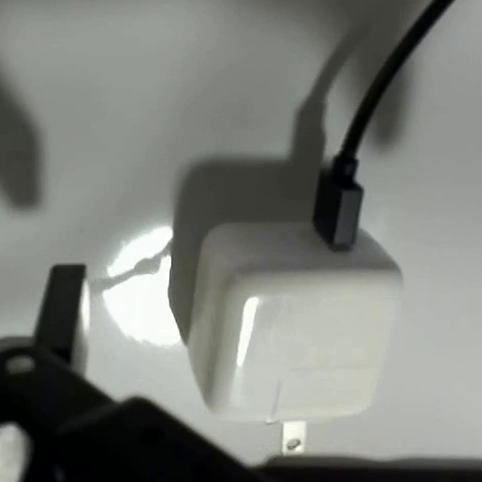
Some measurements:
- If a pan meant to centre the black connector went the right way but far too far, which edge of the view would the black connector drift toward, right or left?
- left
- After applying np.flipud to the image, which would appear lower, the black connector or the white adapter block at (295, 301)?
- the black connector
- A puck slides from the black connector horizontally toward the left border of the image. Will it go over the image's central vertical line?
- yes
